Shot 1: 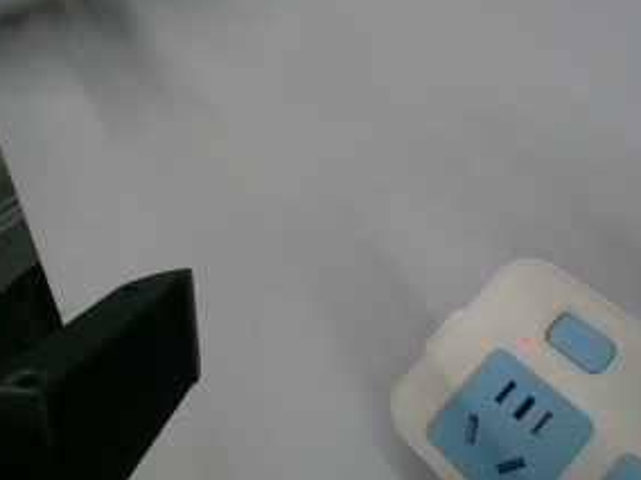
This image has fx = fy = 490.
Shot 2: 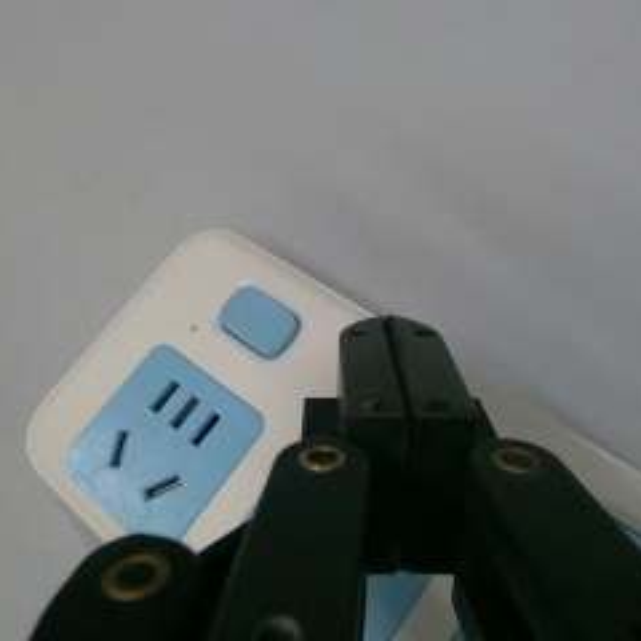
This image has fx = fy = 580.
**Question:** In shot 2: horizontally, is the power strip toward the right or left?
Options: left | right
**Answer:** left

